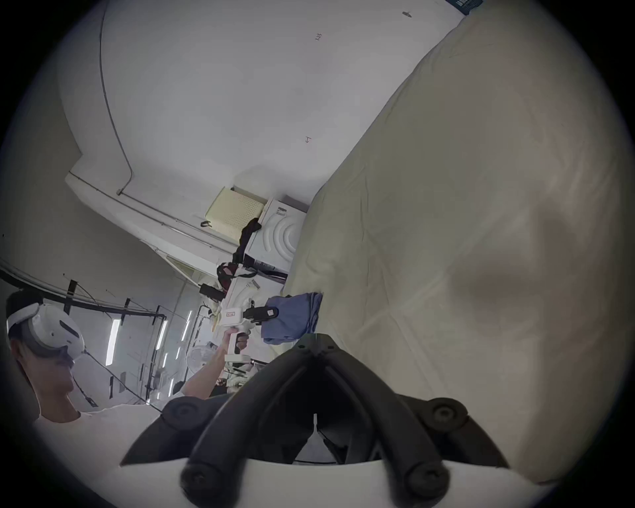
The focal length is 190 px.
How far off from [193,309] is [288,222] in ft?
20.517

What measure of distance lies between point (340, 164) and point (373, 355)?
1.225 m

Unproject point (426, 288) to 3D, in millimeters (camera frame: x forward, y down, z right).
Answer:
(215, 44, 141)

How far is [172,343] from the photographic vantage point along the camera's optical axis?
479.0 centimetres

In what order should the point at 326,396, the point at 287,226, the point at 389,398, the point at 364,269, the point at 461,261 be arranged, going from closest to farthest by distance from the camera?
1. the point at 389,398
2. the point at 326,396
3. the point at 461,261
4. the point at 364,269
5. the point at 287,226

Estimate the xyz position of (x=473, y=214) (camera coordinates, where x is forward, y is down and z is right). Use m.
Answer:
(0.174, -0.049, 0.190)

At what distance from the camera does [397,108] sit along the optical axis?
0.516 meters

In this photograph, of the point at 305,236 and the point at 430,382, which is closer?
the point at 430,382

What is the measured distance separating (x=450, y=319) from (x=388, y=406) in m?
0.171

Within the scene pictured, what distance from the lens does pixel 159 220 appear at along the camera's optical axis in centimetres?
181.0

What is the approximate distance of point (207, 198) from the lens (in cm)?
194.9

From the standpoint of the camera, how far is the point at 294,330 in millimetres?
564

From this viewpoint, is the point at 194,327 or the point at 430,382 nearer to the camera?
the point at 430,382

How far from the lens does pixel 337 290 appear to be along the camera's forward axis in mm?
455

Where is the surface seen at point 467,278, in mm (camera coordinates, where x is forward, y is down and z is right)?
(163, 26, 165)

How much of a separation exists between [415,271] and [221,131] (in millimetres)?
1558

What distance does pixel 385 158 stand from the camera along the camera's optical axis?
0.471m

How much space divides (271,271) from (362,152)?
102.0 cm

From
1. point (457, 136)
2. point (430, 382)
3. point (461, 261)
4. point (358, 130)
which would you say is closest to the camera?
point (430, 382)

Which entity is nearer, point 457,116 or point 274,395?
point 274,395

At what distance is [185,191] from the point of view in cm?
190.4

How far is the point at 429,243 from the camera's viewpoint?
0.772ft

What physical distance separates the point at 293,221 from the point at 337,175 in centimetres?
61.8
